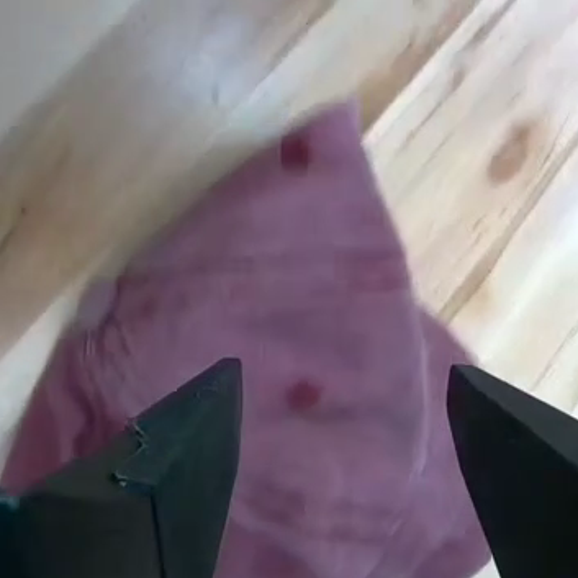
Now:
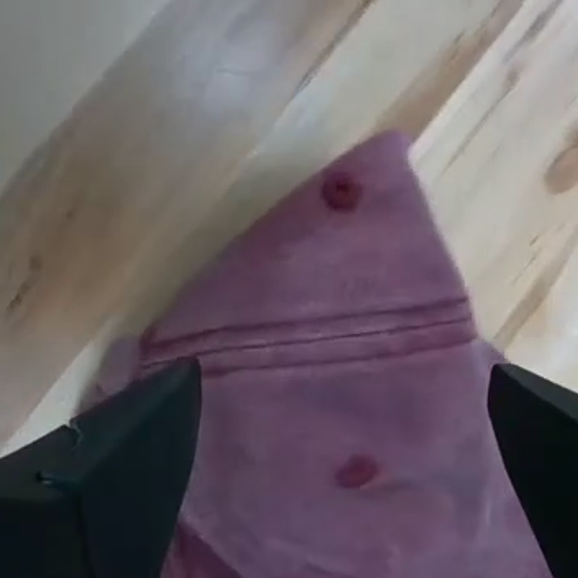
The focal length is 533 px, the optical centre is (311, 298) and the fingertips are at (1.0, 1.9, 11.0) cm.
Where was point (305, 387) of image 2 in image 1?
[261, 321]
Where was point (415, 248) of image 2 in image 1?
[359, 205]
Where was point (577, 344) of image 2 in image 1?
[515, 326]
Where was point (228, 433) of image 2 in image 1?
[193, 357]
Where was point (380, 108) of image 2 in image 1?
[338, 95]
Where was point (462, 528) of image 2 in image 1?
[397, 457]
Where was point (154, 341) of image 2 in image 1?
[131, 277]
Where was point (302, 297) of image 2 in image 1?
[260, 243]
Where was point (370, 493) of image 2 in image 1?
[314, 416]
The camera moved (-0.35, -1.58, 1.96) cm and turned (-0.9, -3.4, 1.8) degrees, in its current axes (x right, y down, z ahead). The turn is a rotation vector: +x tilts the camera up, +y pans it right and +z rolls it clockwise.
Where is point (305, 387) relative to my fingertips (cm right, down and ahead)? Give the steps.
Same point in image 1: (261, 321)
Lens distortion: small
Corrected for the turn = (261, 321) rotated by (0.9, 3.4, -1.8) degrees = (293, 314)
Disparity in y = 314 − 387 = -73 px
Pixels from centre = 314 − 298 = 16 px
Depth = (focal length × move down − pixels from centre × move ahead) / disparity = (533 × (-1.58) − 16 × 1.96) / (-73) = (-842.14 − 31.36) / (-73) = -873.5 / (-73) = 12.0 cm
Right of the camera = (x − centre x) × depth / focal length = (305 − 311) × 12.0 / 533 = -0.1 cm
Down from the camera = (y − centre y) × depth / focal length = (387 − 298) × 12.0 / 533 = 2.0 cm
From the fingertips = (right, down, depth) − fingertips = (-0.1, 2.0, 12.0) − (1.0, 1.9, 11.0) = (-1.1, 0.1, 1.0) cm
Between the fingers? maybe
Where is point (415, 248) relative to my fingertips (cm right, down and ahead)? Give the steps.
Same point in image 1: (359, 205)
Lens distortion: small
Corrected for the turn = (359, 205) rotated by (0.9, 3.4, -1.8) degrees = (388, 194)
Disparity in y = 194 − 248 = -54 px
Pixels from centre = 194 − 298 = -104 px
Depth = (focal length × move down − pixels from centre × move ahead) / disparity = (533 × (-1.58) − (-104) × 1.96) / (-54) = (-842.14 − (-203.84)) / (-54) = -638.3 / (-54) = 11.8 cm
Right of the camera = (x − centre x) × depth / focal length = (415 − 311) × 11.8 / 533 = 2.3 cm
Down from the camera = (y − centre y) × depth / focal length = (248 − 298) × 11.8 / 533 = -1.1 cm
From the fingertips = (right, down, depth) − fingertips = (2.3, -1.1, 11.8) − (1.0, 1.9, 11.0) = (1.3, -3.0, 0.8) cm
Between the fingers? no
